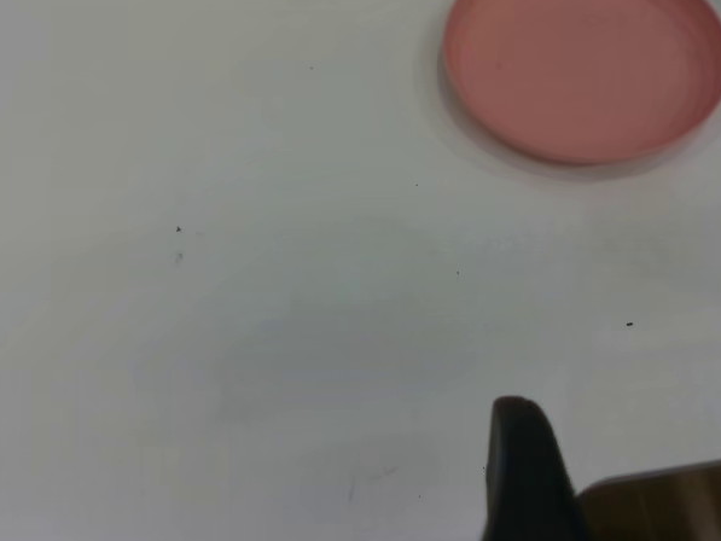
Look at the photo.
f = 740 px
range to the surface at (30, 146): 45.9 centimetres.
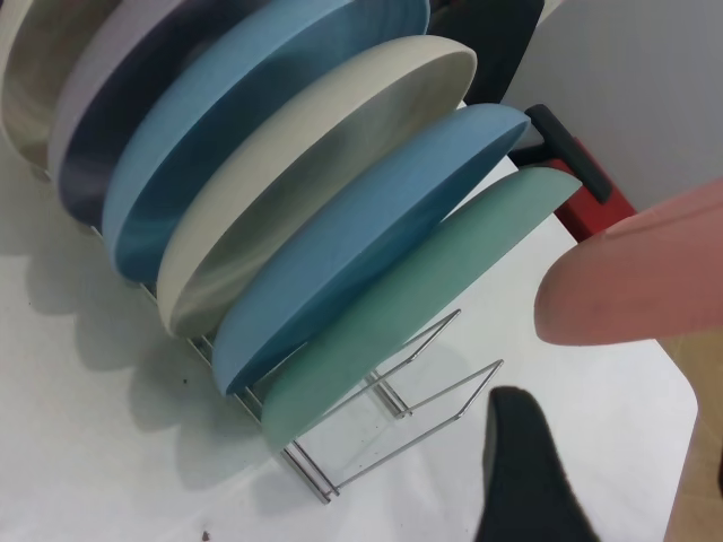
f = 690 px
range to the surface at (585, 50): 177.4 centimetres.
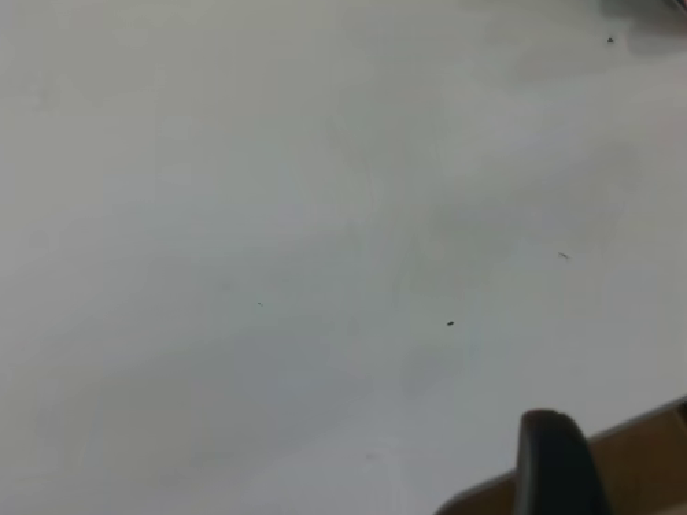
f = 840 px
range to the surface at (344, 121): 46.0 centimetres.
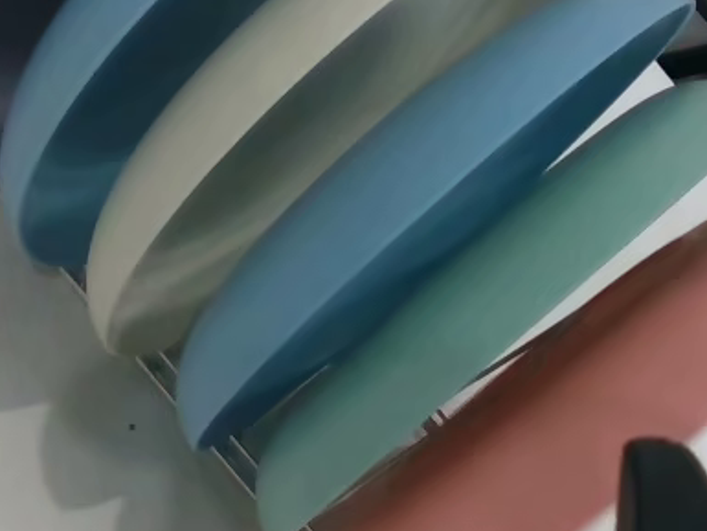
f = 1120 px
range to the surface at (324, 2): 26.7 centimetres.
